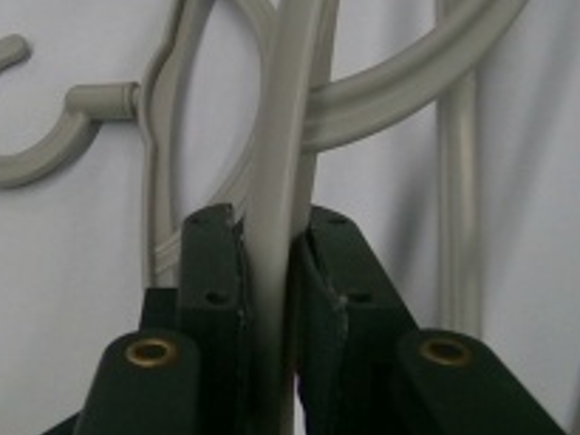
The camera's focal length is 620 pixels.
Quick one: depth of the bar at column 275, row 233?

9.5 cm

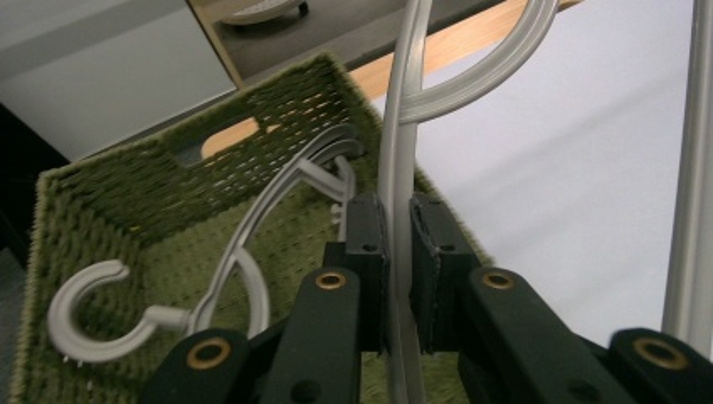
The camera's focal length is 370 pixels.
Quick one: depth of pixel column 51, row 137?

120.7 cm

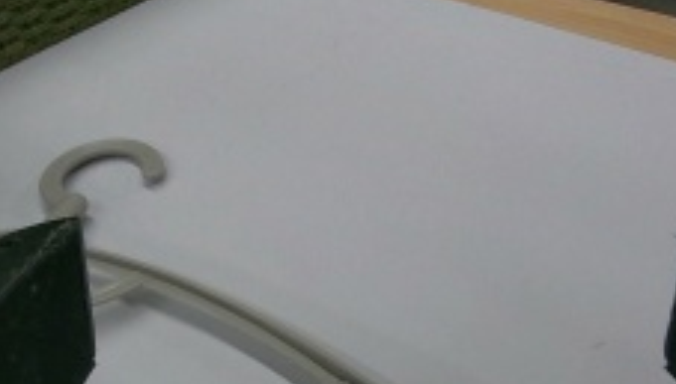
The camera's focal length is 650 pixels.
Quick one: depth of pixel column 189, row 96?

40.3 cm

